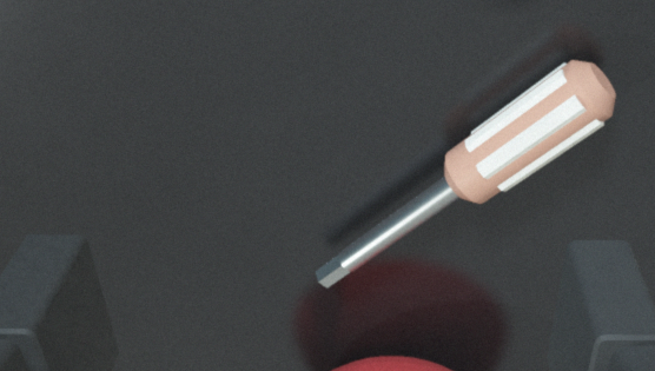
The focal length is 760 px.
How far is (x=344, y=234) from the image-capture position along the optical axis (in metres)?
0.21

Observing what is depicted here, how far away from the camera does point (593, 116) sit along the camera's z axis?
6.27 inches

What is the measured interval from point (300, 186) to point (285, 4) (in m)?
0.05

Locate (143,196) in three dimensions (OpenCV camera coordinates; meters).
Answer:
(-0.049, 0.003, 0.210)

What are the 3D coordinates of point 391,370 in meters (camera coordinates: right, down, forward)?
(0.019, 0.053, 0.217)

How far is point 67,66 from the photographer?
18.6 centimetres

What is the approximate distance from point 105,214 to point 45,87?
41mm

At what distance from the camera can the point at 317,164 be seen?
19.6cm

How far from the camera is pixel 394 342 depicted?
0.24 metres

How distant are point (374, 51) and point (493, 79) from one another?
28 millimetres

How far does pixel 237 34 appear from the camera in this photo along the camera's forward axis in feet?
0.57

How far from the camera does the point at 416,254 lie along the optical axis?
0.699 feet

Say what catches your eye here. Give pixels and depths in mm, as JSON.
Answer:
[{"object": "screwdriver", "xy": [496, 156], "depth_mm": 169}]

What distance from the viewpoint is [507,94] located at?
0.579 feet
